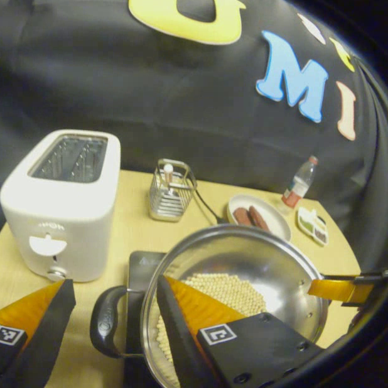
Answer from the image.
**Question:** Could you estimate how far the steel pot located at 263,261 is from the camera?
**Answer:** The depth is 31 cm.

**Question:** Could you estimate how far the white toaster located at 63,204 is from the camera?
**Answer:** The depth is 15 cm.

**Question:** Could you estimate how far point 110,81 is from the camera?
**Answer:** The depth is 38 cm.

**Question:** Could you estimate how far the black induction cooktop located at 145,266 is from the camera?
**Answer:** The depth is 27 cm.

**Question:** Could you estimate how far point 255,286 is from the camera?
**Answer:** The depth is 30 cm.

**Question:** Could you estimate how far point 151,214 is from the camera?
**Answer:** The depth is 42 cm.

